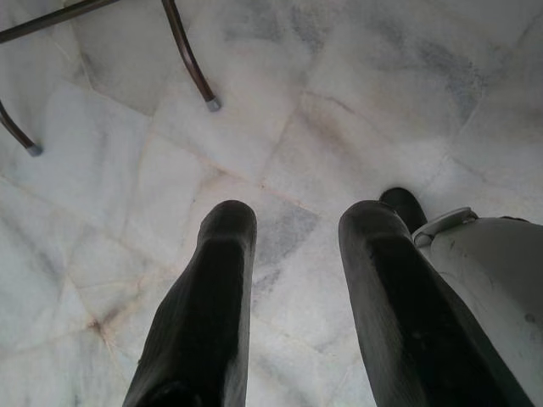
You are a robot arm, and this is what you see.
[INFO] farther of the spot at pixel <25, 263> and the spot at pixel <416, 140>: The spot at pixel <25, 263>.
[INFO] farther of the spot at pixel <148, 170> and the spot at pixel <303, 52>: The spot at pixel <148, 170>.
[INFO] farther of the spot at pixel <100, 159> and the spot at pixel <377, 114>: The spot at pixel <100, 159>.
